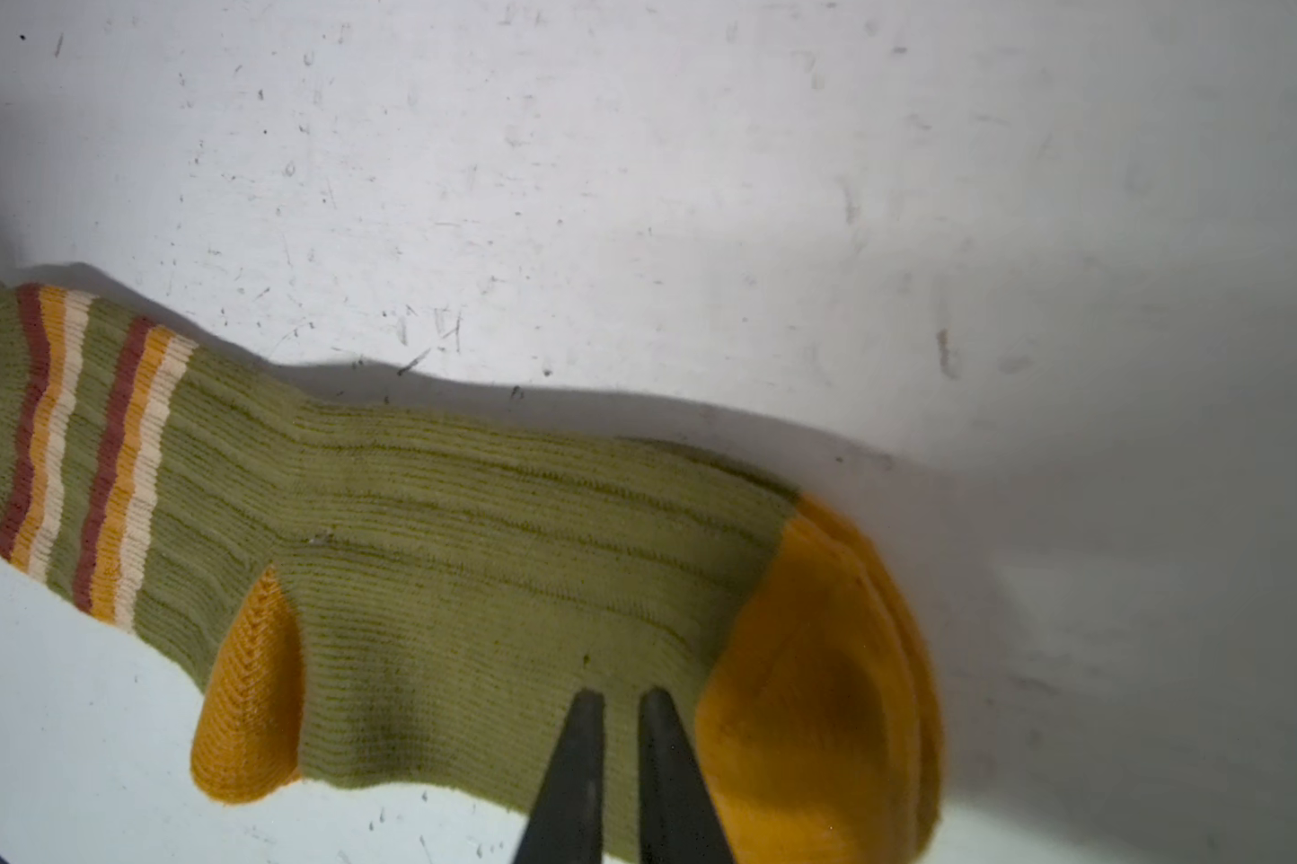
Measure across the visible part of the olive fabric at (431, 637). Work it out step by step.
Physical span ≈ 8.3 cm
Edges: (395, 779), (487, 423)
Apparent span = sqrt((487 - 395)^2 + (779 - 423)^2) = 368 px
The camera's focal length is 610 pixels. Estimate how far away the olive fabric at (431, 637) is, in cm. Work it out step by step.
Depth = focal length * physical span / apparent span = 610 * 8.3 / 368 = 13.8 cm
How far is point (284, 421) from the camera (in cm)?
15.7
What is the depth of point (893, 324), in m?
0.110
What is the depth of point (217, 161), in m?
0.177
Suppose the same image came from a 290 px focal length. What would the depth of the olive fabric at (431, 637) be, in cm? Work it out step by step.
Depth = focal length * physical span / apparent span = 290 * 8.3 / 368 = 6.5 cm
